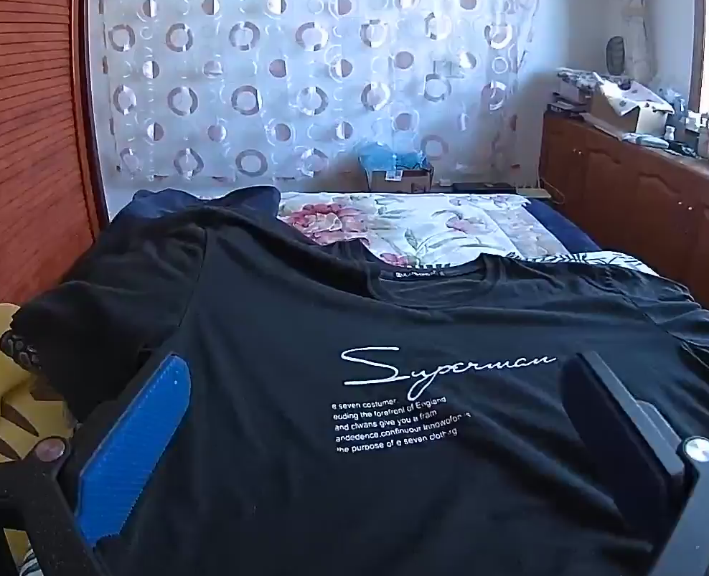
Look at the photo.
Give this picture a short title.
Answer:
Gripper over clothing in a bedroom
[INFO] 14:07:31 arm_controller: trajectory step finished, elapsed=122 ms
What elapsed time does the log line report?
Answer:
122 ms
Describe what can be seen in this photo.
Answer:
A gripper with two jaws is held over a black T-shirt with white lettering, with a flowered bed, a patterned curtain and a wooden cabinet behind it.
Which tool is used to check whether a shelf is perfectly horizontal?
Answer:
A spirit level
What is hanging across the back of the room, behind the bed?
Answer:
It is a pale, see-through curtain patterned with rings and dots.
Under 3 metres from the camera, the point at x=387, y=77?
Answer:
yes
